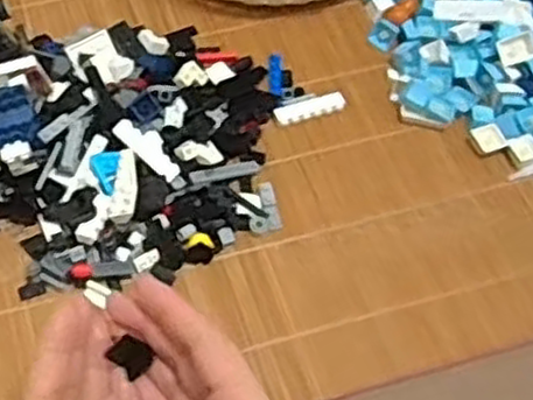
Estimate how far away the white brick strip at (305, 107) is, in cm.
55.3
